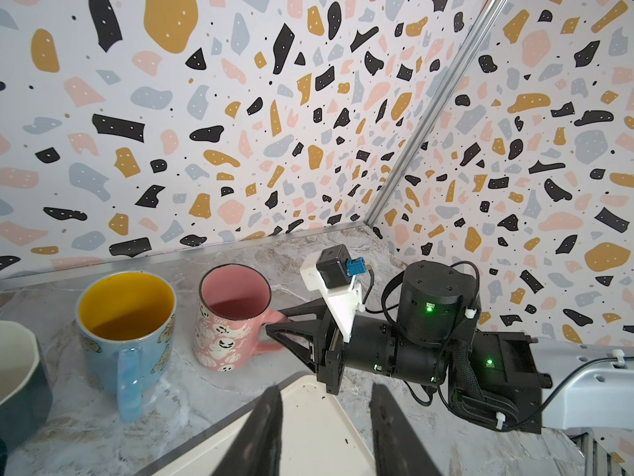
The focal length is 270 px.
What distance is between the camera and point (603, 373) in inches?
8.15

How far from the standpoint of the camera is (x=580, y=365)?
21.7 centimetres

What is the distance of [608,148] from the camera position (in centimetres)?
52.4

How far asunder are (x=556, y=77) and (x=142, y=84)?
776mm

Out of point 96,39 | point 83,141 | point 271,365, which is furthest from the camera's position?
point 271,365

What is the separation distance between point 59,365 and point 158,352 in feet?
0.425

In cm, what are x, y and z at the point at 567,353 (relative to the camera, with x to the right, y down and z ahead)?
(23.2, 10.0, 23.2)

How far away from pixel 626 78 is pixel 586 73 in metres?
0.062

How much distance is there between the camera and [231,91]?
40.6 centimetres

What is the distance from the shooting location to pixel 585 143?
545 mm

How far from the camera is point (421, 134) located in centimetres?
75.3

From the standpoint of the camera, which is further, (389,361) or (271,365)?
(271,365)

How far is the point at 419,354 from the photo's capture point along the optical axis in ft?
0.887

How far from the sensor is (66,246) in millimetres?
401

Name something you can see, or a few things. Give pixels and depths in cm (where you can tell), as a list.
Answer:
- blue mug (126, 329): 32.7 cm
- pink mug (233, 317)

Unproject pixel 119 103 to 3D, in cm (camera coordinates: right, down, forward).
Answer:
(-23.6, -14.9, 33.8)

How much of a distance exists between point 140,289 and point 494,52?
847 millimetres

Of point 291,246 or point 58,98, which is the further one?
point 291,246
